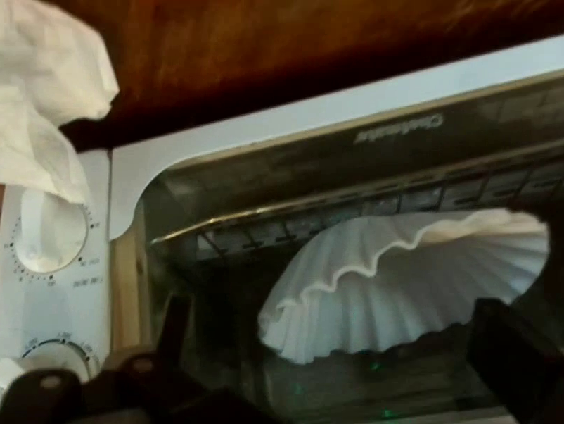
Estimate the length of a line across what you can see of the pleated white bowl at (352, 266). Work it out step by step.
Physical size: about 14.7 cm
Opposite edges: (266, 301), (547, 255)
Apparent size = sqrt((547 - 266)^2 + (301 - 255)^2) = 285 px
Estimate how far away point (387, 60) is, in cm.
26.2
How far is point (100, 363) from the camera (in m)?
0.229
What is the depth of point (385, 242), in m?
0.240
